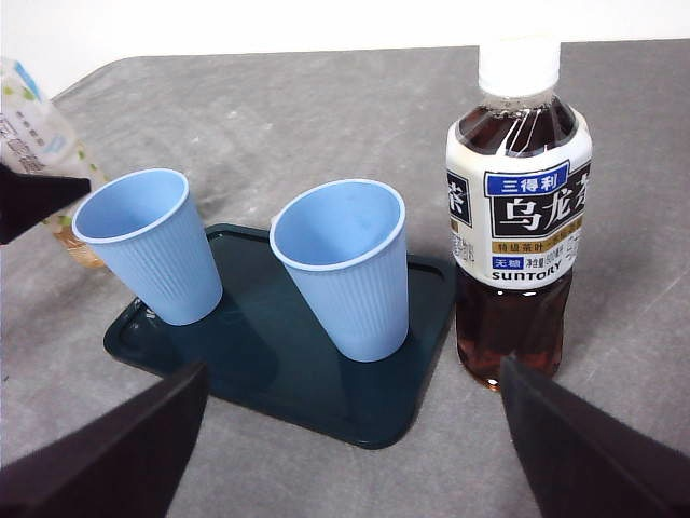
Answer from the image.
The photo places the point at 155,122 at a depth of 0.677m.
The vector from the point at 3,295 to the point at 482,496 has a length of 0.464m.
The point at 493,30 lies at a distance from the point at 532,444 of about 0.659m.
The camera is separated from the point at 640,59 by 0.561m.
